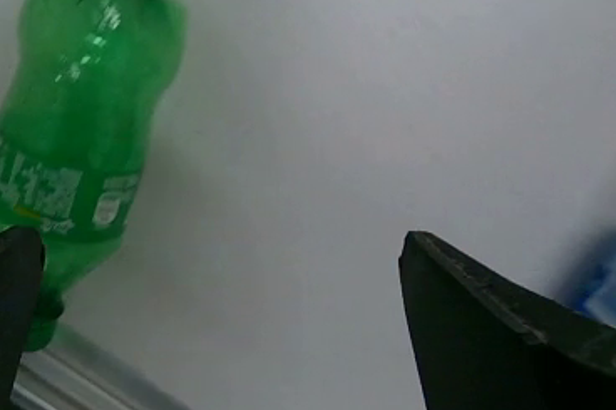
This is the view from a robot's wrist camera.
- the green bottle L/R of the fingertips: left
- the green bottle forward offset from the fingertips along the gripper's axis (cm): 7.5
